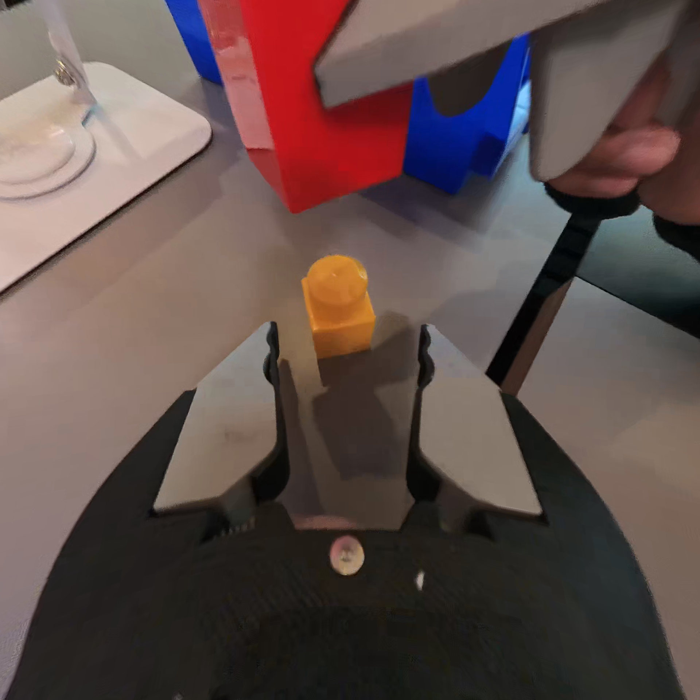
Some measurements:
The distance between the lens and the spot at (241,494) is 2.5 in.
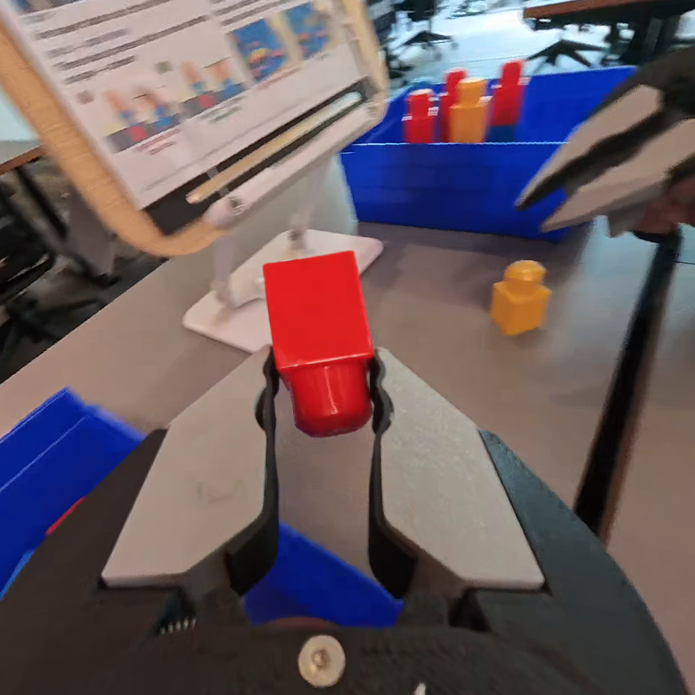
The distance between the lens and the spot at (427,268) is 18.3 in.
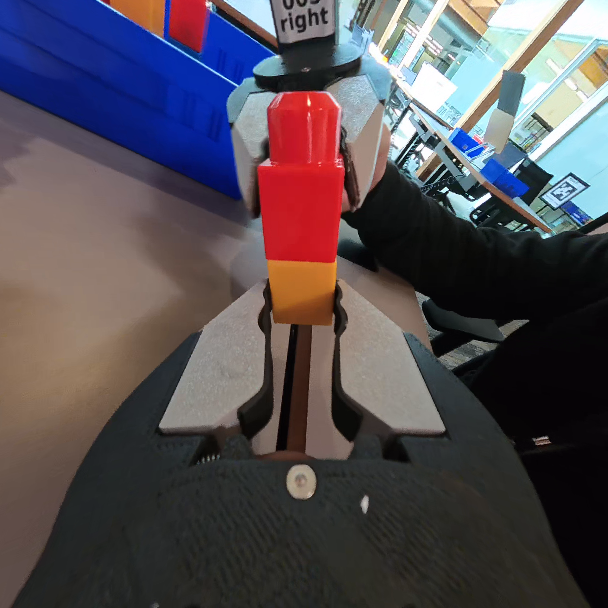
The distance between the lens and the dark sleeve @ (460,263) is 12.7 in.
